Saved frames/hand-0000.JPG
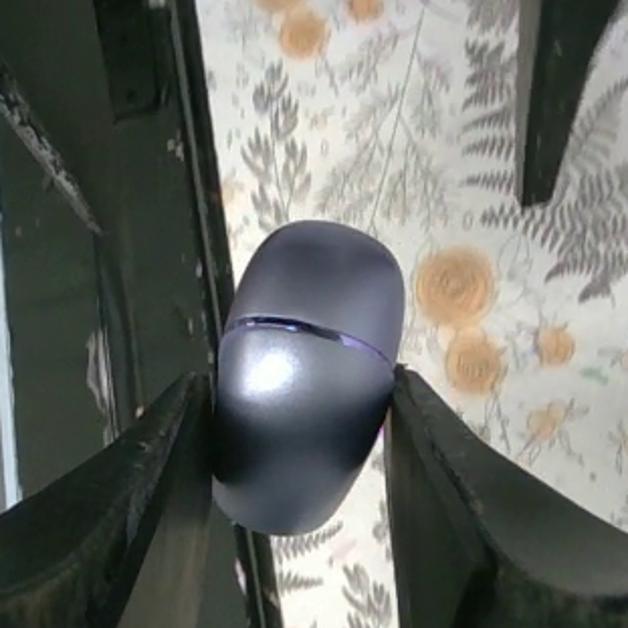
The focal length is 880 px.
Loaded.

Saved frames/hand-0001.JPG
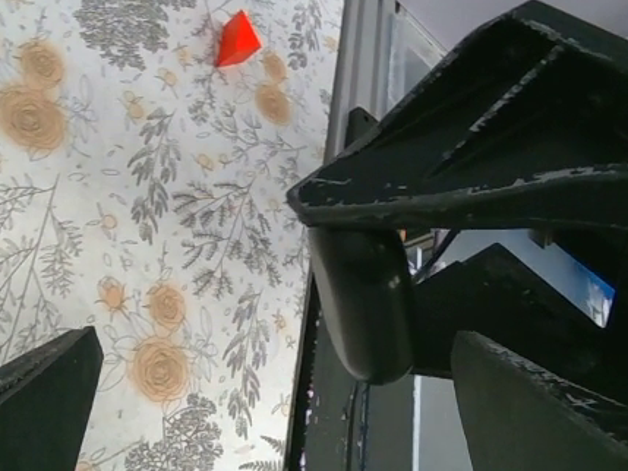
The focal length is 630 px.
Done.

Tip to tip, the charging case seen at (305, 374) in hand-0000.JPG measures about 5.0 cm.
